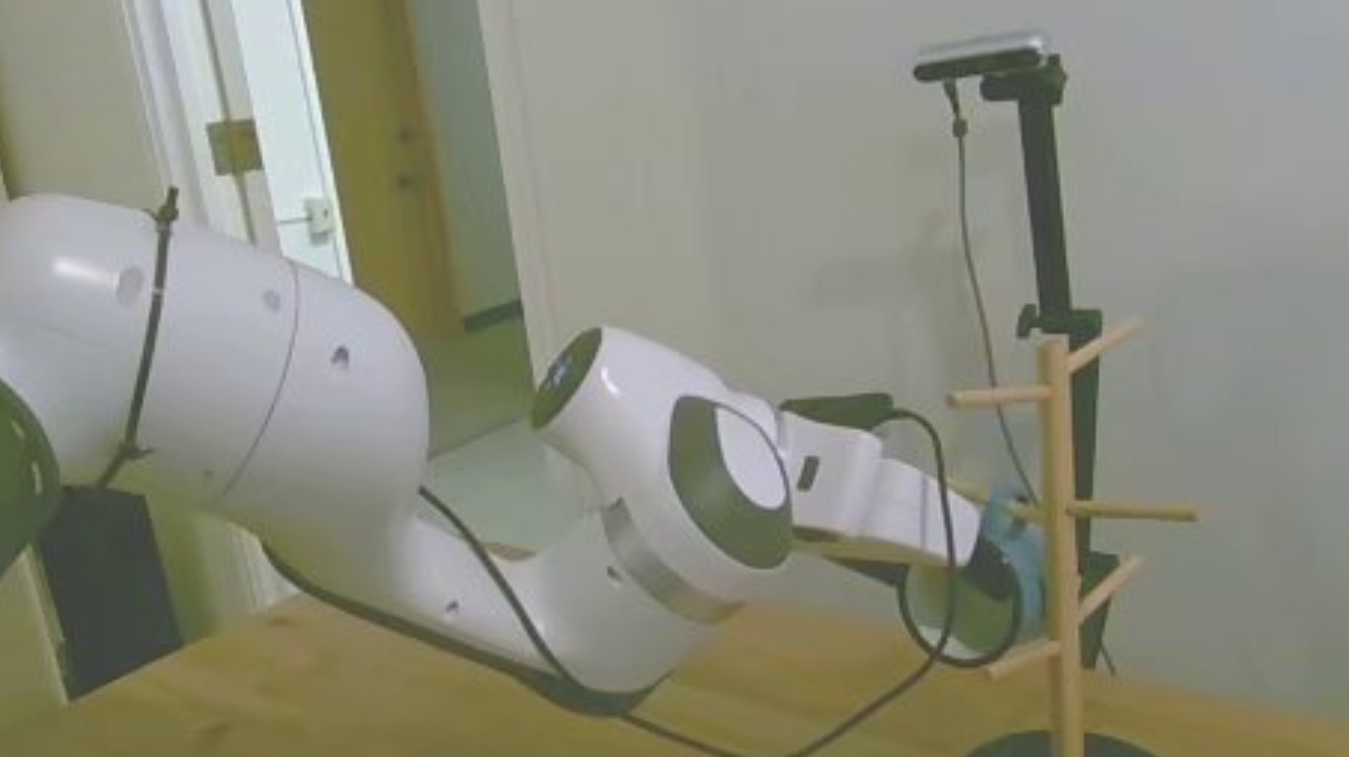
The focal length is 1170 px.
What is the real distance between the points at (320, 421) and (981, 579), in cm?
45.6
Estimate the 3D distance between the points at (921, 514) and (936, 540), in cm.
1.8
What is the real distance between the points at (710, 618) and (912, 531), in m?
0.138
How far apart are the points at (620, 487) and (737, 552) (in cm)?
7.2
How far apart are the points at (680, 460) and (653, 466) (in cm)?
1.5
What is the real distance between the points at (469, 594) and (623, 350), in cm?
16.7
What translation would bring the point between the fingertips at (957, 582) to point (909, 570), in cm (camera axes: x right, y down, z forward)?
-2.5, -0.4, 3.2
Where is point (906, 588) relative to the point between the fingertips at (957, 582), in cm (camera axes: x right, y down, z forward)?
-2.8, 0.9, 3.0
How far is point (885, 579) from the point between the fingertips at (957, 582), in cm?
5.0
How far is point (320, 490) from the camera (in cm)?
51.2
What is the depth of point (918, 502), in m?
0.670
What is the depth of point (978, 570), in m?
0.752
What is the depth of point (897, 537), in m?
0.663
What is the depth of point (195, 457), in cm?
49.5
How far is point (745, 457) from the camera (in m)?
0.675
